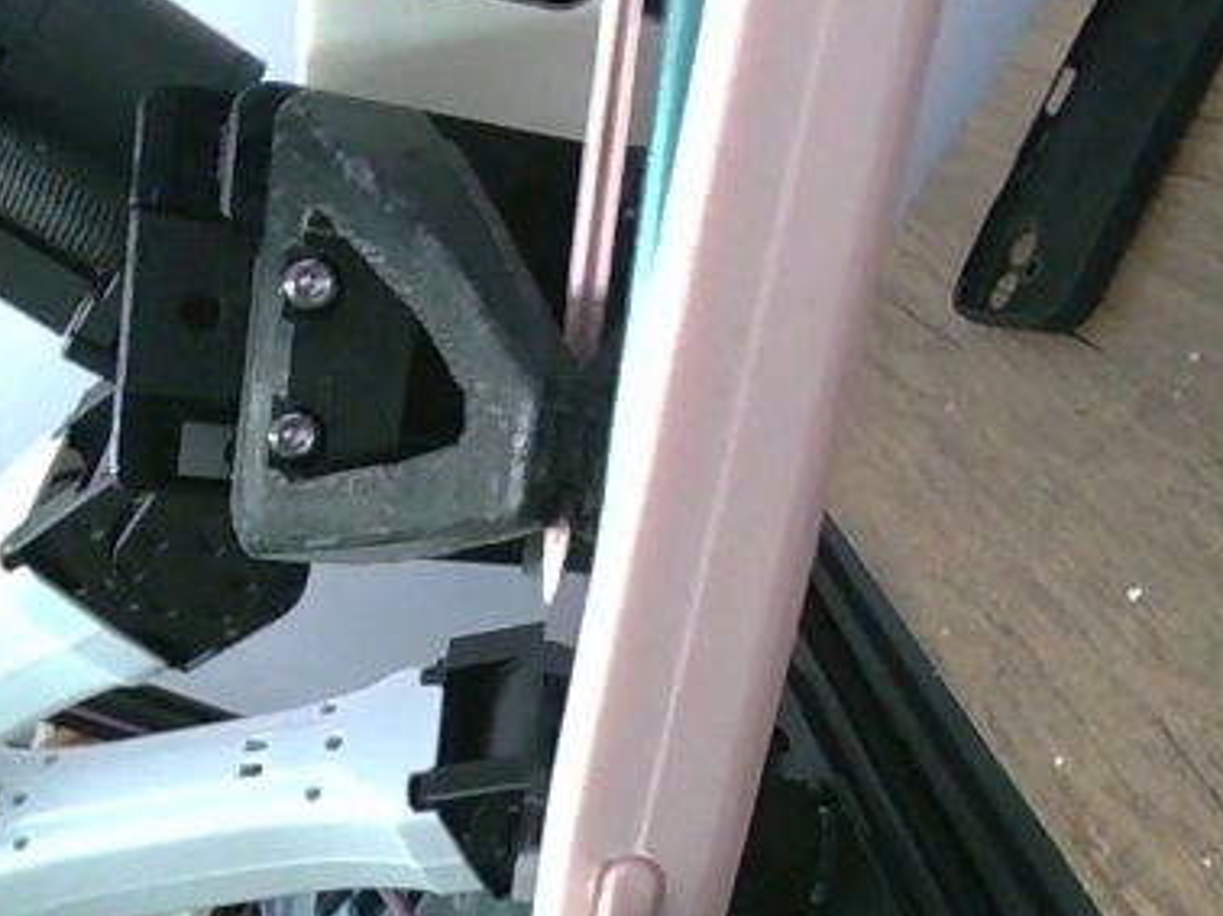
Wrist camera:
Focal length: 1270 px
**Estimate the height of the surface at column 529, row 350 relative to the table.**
Its height is 9.7 in.

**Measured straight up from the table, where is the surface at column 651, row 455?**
Its height is 9.9 in.

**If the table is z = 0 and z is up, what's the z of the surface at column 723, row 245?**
Its height is 10.0 in.

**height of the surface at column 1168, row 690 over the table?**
It's 0.0 in up.

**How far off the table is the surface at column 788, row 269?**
Its height is 9.8 in.

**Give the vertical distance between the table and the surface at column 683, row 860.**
It's 9.4 in up.

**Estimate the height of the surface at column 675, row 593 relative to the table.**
It's 9.7 in up.

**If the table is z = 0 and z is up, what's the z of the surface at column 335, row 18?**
It's 10.8 in up.

